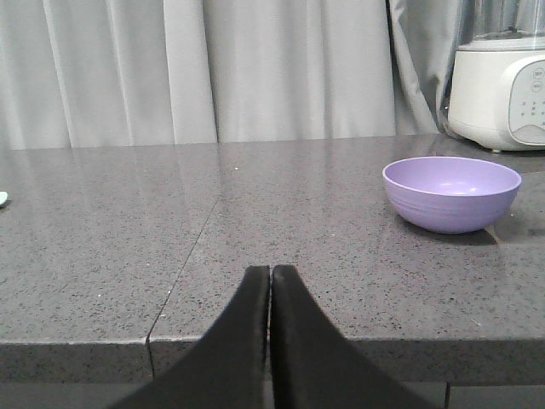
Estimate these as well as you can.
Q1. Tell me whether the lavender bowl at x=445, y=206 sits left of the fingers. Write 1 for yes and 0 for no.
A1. 0

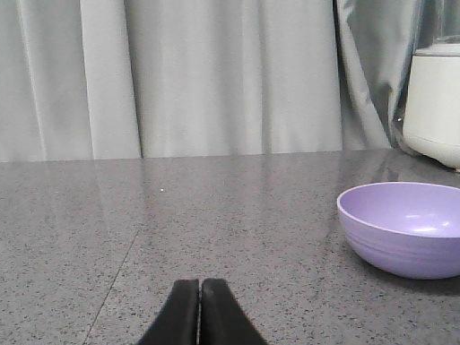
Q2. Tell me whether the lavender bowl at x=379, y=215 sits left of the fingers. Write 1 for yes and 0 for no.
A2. 0

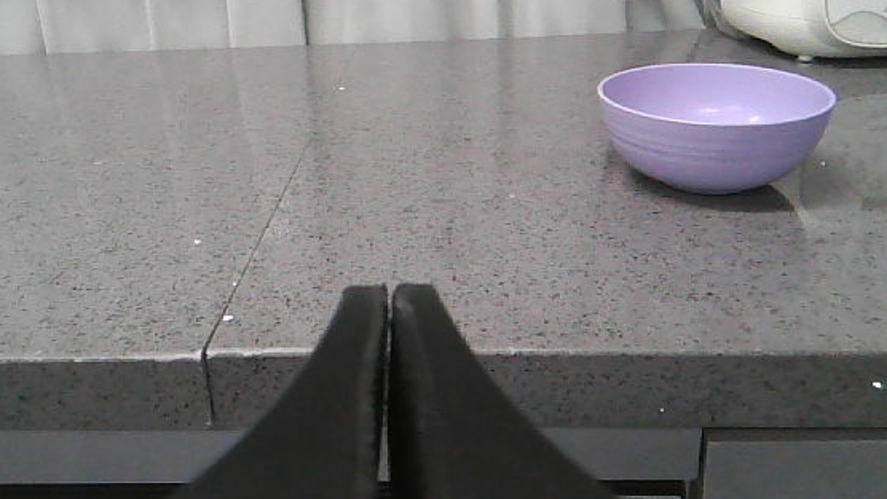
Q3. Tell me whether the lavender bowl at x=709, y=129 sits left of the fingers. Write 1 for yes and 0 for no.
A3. 0

